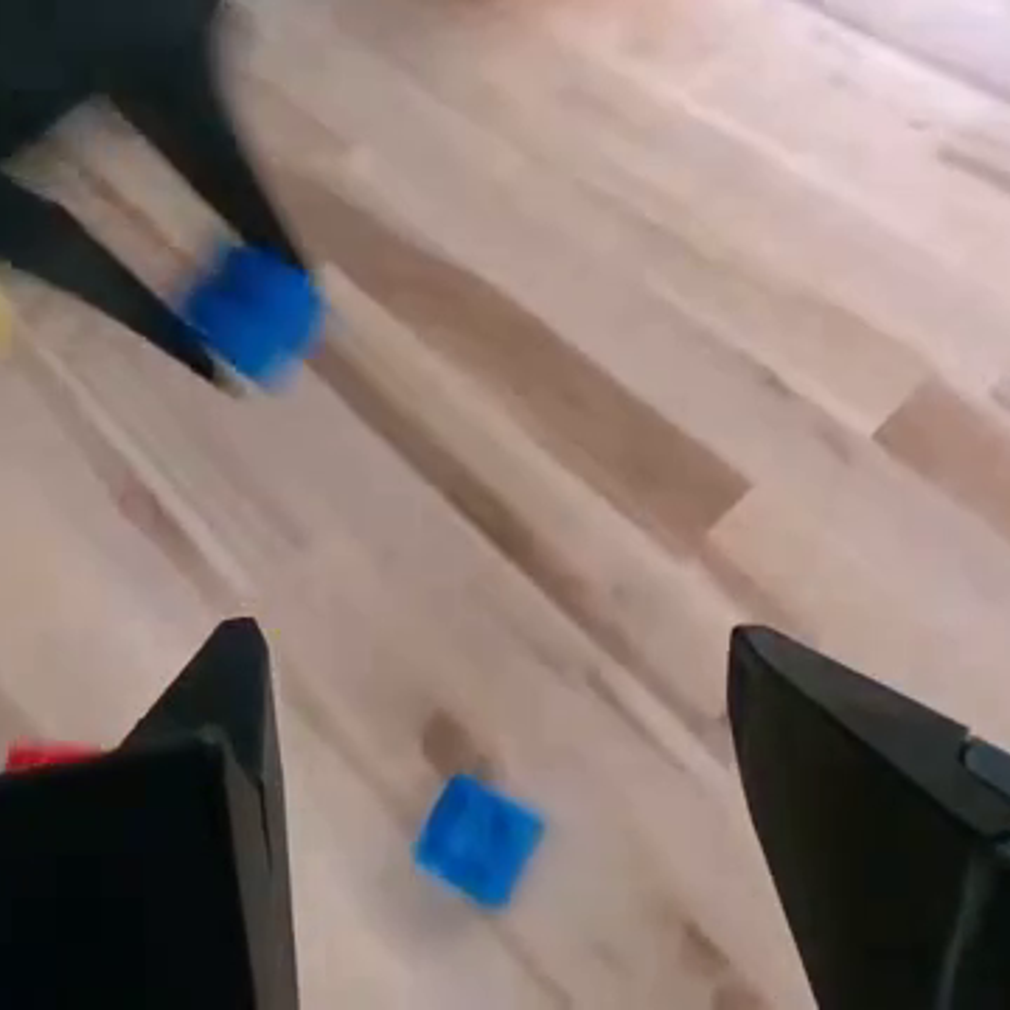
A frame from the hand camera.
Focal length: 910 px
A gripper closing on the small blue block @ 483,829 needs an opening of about 1.4 inches.
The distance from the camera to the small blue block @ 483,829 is 11.8 inches.
